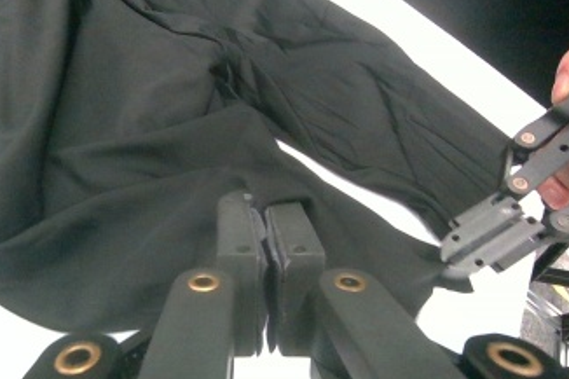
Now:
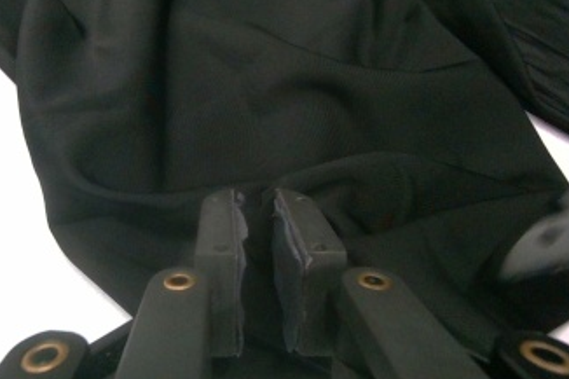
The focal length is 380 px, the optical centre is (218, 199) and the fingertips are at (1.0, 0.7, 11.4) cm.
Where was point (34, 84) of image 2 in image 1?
out of view
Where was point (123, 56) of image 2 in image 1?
[22, 146]
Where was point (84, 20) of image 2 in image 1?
out of view
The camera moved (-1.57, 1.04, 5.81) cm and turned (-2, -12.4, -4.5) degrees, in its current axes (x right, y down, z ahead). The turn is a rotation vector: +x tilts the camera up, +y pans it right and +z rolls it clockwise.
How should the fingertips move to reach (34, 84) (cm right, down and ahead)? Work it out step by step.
Match in image 1: out of view, so can't triangulate
Estimated depth ≈ 10.4 cm
Right of the camera = (x - centre x) · depth / focal length = (34 - 218) · 10.4 / 380 = -5.0 cm
Down from the camera = (y - centre y) · depth / focal length = (84 - 199) · 10.4 / 380 = -3.1 cm
From the fingertips = (right, down, depth) - fingertips = (-5.0, -3.1, 10.4) - (1.0, 0.7, 11.4) = (-6.0, -3.8, -1.0) cm
Would closing now pinch that exact spot? no
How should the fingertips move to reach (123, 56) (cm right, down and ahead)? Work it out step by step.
Match in image 1: (22, 146)
Lens distortion: small
Without the rotation = (22, 146) rotated by (2, 12.4, 4.5) degrees = (121, 126)
Disparity in y = 126 - 56 = 70 px
Pixels from centre = 126 - 199 = -73 px
Depth = (focal length · move down - pixels from centre · move ahead) / disparity = (380 · 1.04 - (-73) · 5.81) / 70 = (395.2 - (-424.13)) / 70 = 819.33 / 70 = 11.7 cm
Right of the camera = (x - centre x) · depth / focal length = (123 - 218) · 11.7 / 380 = -2.9 cm
Down from the camera = (y - centre y) · depth / focal length = (56 - 199) · 11.7 / 380 = -4.4 cm
From the fingertips = (right, down, depth) - fingertips = (-2.9, -4.4, 11.7) - (1.0, 0.7, 11.4) = (-3.9, -5.1, 0.3) cm
Would closing now pinch that exact spot? no
